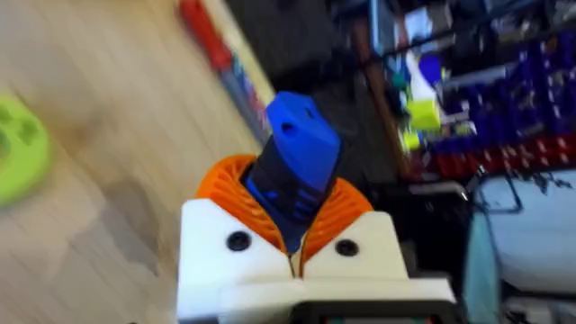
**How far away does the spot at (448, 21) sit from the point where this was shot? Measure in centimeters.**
176 cm.

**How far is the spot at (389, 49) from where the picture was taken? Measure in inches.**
53 in.

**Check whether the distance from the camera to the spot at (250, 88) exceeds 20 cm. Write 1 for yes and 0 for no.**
1

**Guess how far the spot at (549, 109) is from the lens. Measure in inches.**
95 in.

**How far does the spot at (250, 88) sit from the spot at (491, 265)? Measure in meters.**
2.59 m.

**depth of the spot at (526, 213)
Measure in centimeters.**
265 cm.

